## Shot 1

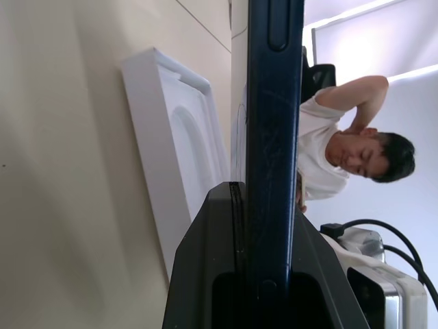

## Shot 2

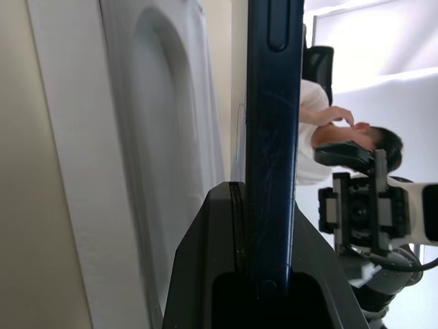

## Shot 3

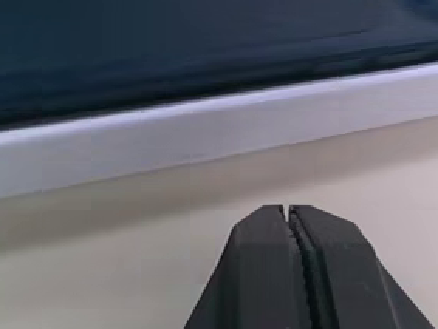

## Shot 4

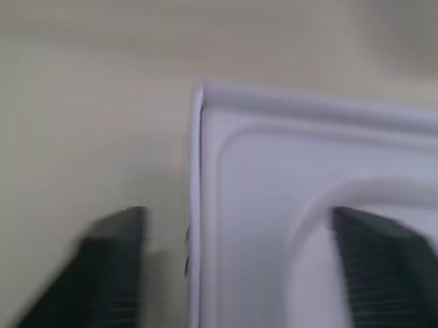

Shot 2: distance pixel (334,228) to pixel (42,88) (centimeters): 21.0
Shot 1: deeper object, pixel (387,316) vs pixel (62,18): pixel (387,316)
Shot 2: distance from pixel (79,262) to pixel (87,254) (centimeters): 0.9
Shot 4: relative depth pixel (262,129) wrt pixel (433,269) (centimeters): 4.4
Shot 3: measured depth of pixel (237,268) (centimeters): 7.3
